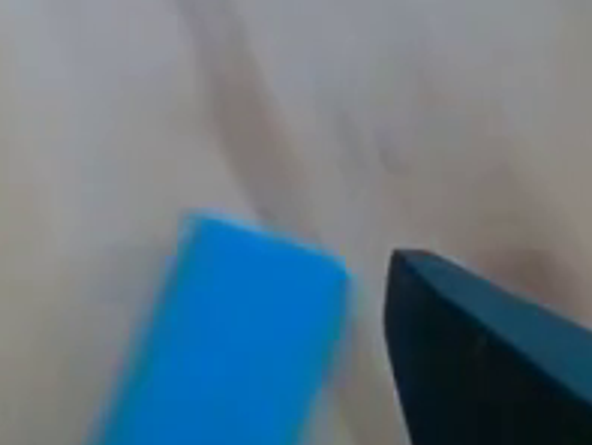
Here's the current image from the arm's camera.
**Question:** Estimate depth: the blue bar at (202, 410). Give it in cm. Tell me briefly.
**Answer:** That's 14.1 cm.

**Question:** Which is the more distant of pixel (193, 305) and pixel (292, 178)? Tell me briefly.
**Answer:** Pixel (292, 178) is further away.

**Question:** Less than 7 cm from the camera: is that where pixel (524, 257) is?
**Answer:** no

